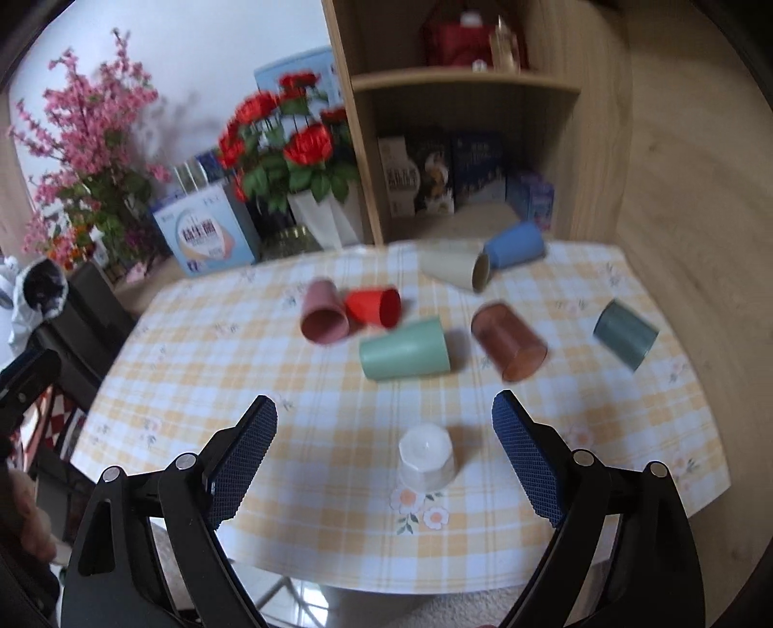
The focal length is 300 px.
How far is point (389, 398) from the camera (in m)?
0.367
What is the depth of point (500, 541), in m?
0.219
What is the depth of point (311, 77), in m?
0.393
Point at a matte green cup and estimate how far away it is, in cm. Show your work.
Location: (414, 349)
Endpoints: (360, 361), (445, 343)
Apparent size = √((445 − 360)² + (361 − 343)²) = 87 px
True size ≈ 10.3 cm
Distance from the camera = focal length × true size ÷ apparent size = 300 × 10.3 ÷ 87 = 35.5 cm
